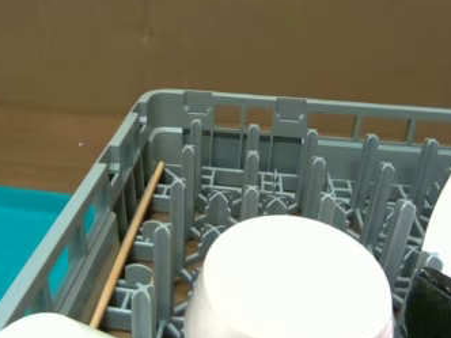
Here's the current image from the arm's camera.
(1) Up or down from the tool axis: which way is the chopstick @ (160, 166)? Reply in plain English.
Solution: For pointing at the chopstick @ (160, 166), the required vertical shift in the gripper's own frame is down.
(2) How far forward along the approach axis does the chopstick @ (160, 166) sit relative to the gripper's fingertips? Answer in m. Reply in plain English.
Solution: Projected onto the approach axis, the distance from the fingertips to the chopstick @ (160, 166) comes to 0.326 meters.
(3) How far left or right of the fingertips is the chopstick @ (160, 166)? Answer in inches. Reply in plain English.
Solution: The lateral shift required before the jaws line up with the chopstick @ (160, 166) is 1.4 inches left.
